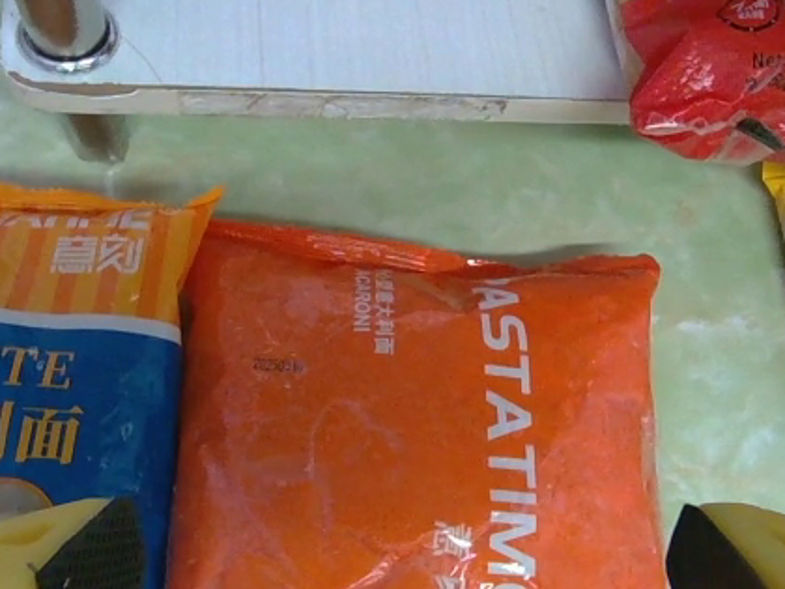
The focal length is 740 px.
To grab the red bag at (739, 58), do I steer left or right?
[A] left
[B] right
B
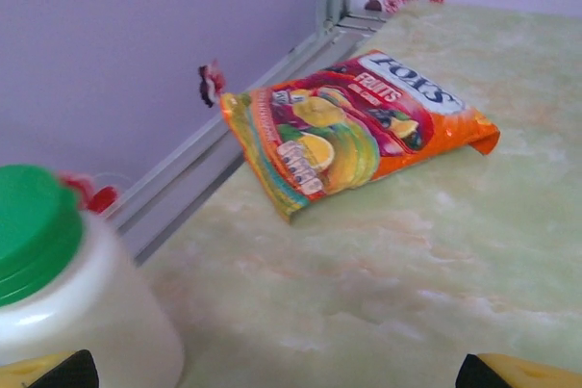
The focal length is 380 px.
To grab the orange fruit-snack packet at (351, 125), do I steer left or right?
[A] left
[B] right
B
